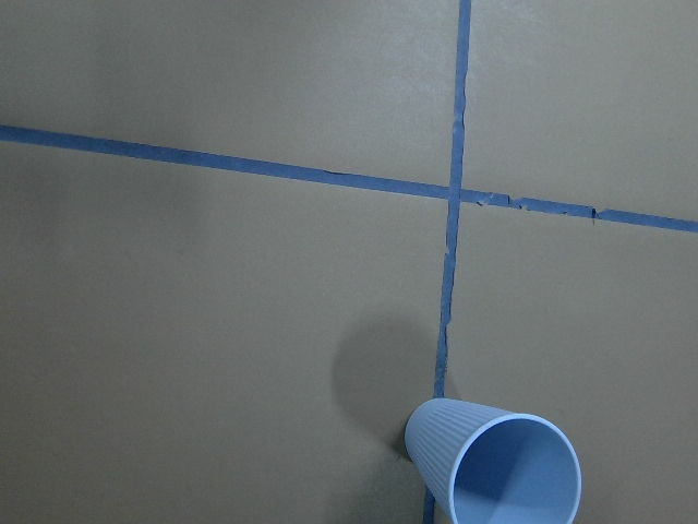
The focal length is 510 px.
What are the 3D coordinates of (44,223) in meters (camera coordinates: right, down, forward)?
(-0.201, -0.027, 0.333)

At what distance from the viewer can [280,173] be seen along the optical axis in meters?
0.369

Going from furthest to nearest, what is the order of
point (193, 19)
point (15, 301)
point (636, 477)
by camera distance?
point (636, 477), point (193, 19), point (15, 301)

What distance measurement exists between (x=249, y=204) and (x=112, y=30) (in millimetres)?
150

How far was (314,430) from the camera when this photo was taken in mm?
367

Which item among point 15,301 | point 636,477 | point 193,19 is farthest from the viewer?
point 636,477

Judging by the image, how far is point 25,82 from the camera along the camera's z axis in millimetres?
334

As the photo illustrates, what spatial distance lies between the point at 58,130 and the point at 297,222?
170 mm

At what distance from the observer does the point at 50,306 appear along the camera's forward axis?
13.04 inches

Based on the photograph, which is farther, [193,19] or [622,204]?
[622,204]

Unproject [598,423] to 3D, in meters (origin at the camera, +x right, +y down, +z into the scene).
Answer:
(0.206, 0.131, 0.419)

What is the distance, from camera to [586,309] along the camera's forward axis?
42.2 cm

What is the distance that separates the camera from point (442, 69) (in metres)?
0.402

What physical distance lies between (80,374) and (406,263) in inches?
9.40

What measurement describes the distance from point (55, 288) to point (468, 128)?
12.67 inches

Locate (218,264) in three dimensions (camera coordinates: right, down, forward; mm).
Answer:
(-92, 0, 356)

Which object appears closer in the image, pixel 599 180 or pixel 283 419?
pixel 283 419

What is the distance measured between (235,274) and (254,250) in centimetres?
2.2

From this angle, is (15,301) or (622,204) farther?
(622,204)

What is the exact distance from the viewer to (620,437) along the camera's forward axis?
16.67 inches

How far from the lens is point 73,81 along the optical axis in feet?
1.117

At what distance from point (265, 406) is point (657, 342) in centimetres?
33.5

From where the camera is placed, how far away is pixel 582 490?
16.30 inches
